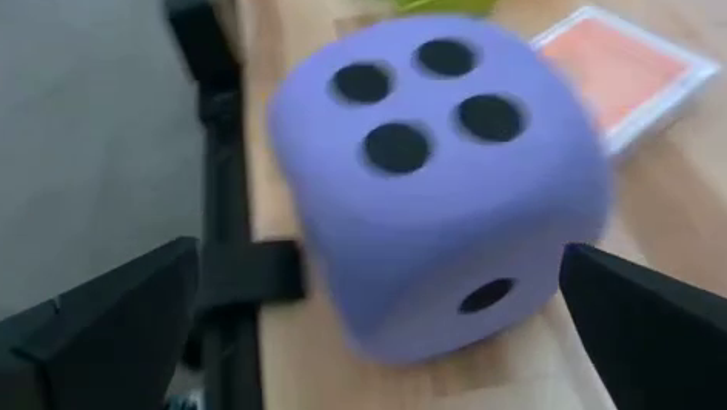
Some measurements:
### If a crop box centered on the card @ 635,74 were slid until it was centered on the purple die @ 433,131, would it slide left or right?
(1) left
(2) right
1

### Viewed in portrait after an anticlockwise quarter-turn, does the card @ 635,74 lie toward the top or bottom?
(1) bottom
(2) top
2

